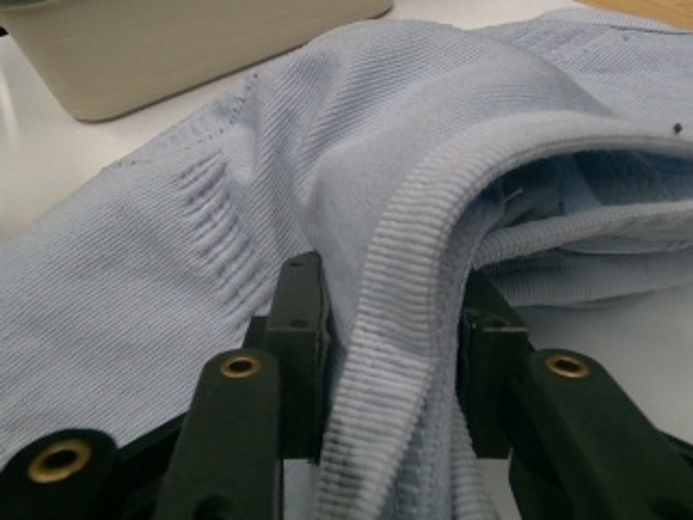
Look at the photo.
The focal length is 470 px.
Prompt: From the camera's point of view, is the surface at (644, 334) more than 40 cm away? Answer yes or no.
Response: No

Prompt: Which is nearest the camera out of the surface at (440, 202) and the surface at (265, 241)?
Response: The surface at (440, 202)

Prompt: Judging from the image, how far is the surface at (141, 120) from the surface at (440, 202)?
Response: ~27.0 cm

Prompt: Can you tell how far the surface at (267, 488) is from the camera?
Response: ~4.7 cm

Prompt: Using depth, how far is the surface at (644, 334) from the surface at (689, 352)?
Response: ~1.4 cm

